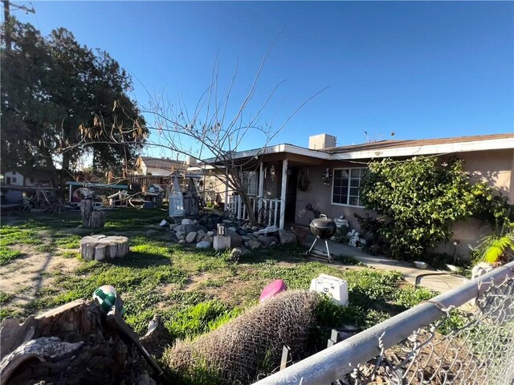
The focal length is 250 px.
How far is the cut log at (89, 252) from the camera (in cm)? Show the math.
Endpoints: (88, 242), (88, 260)
True size ≈ 37.7 cm
Size in the image = 260 − 242 = 18 px
Distance from the camera = focal length × true size / size in the image = 250 × 37.7 / 18 = 523.6 cm
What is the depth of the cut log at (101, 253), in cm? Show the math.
Endpoints: (100, 244), (99, 260)
True size ≈ 34.9 cm
Size in the image = √((100 − 99)² + (260 − 244)²) = 16 px
Distance from the camera = focal length × true size / size in the image = 250 × 34.9 / 16 = 545.3 cm
